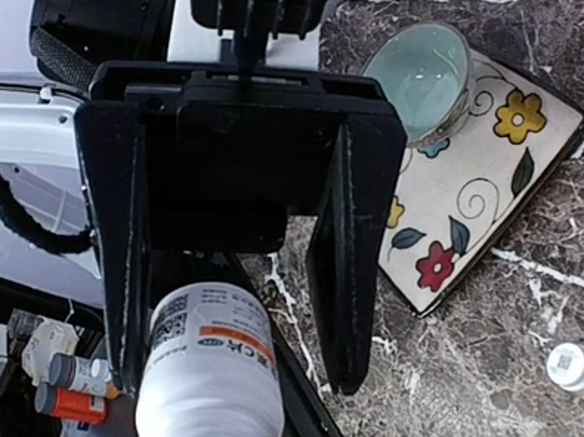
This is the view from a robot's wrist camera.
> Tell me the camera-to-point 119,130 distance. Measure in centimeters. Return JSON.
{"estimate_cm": 13.5}
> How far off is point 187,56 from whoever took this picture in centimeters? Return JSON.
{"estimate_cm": 16.1}
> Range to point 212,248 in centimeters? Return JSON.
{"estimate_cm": 18.3}
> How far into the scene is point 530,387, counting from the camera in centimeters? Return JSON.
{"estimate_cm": 31.8}
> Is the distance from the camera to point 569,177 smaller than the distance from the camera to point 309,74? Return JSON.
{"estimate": false}
